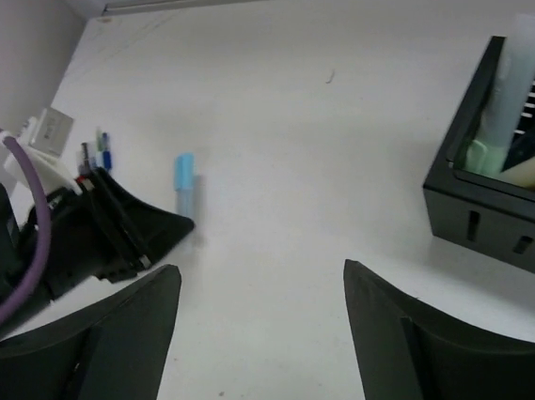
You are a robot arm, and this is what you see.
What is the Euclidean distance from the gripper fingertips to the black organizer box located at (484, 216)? Around 15.0 cm to the black organizer box located at (484, 216).
